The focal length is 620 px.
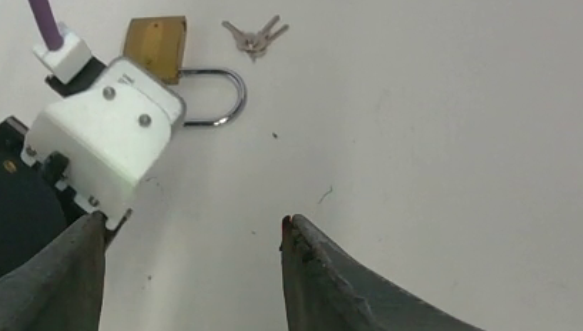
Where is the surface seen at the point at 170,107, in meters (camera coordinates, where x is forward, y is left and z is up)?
(0.272, 0.055, 0.026)

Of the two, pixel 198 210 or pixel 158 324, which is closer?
pixel 158 324

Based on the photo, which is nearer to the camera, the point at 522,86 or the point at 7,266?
the point at 7,266

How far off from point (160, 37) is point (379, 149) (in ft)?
0.69

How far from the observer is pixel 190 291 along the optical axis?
17.28 inches

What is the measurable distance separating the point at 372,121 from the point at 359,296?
1.317 feet

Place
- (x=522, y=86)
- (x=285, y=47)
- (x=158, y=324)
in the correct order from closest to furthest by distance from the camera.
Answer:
(x=158, y=324) → (x=522, y=86) → (x=285, y=47)

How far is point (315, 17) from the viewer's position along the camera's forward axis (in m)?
0.54

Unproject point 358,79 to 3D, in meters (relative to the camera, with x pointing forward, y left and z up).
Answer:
(0.510, -0.052, 0.070)

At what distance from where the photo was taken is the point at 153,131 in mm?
264

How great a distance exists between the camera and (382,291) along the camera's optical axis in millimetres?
99

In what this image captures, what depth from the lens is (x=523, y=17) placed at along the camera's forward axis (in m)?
0.52

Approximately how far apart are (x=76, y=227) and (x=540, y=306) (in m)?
0.37

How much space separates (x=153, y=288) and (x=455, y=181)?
23.1 cm

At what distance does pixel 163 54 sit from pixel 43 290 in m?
0.45

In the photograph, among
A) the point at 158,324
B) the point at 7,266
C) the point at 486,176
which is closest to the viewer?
the point at 7,266

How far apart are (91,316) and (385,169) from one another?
1.204ft

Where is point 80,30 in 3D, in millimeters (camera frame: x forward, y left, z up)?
(557, 199, 127)

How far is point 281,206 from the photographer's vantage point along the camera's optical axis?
0.46m

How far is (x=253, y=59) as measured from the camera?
526 mm

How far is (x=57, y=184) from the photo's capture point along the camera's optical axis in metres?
0.28

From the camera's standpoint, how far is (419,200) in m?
0.46
